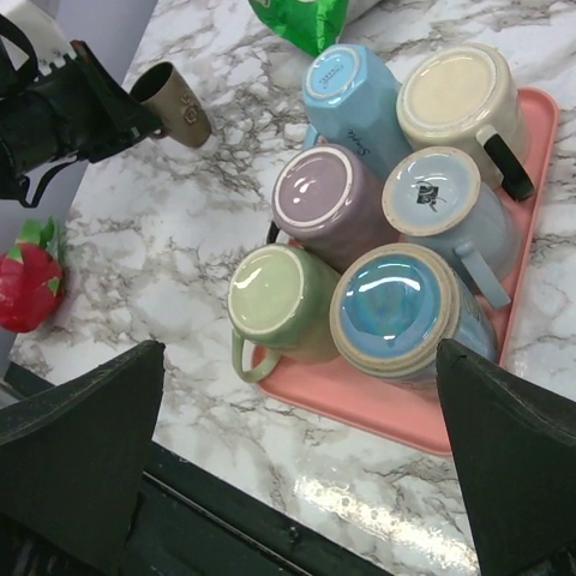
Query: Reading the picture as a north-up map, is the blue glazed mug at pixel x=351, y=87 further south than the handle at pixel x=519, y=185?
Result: no
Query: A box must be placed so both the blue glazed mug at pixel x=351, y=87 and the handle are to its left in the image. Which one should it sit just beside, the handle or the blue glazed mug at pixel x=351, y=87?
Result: the handle
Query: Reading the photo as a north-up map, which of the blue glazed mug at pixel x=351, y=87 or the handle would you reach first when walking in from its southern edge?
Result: the handle
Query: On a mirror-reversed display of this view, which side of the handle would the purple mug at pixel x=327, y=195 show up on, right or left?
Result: right
